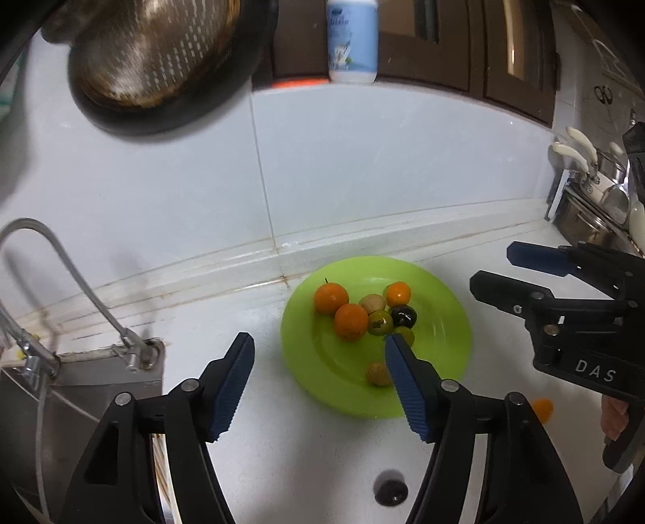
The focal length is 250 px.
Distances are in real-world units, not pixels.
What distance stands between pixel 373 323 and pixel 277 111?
247 millimetres

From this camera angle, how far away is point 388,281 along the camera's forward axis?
32.1 cm

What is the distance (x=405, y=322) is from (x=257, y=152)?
247 mm

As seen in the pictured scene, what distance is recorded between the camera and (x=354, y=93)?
0.219 m

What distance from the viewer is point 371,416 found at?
0.633ft

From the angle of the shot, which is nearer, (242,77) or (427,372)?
(427,372)

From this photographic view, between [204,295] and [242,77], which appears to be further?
[204,295]

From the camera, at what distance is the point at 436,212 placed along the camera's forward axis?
36.7 cm

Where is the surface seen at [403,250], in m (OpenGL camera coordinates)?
(0.135, 0.037, -0.381)

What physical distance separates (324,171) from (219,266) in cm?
18.4

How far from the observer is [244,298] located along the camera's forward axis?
0.329 m

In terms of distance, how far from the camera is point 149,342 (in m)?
0.277

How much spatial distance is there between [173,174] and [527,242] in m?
0.635

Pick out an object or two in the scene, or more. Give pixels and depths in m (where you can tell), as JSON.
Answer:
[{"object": "steel sink", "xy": [81, 387]}, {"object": "lime-green plate", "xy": [439, 322], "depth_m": 0.270}, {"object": "dark fruit", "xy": [390, 490]}, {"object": "dish rack", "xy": [596, 201]}]

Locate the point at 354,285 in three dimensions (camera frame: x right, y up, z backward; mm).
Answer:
(46, -16, -321)

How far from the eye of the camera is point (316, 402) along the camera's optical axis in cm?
22.2

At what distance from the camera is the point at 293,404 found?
22.2 cm

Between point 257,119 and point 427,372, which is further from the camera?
point 257,119
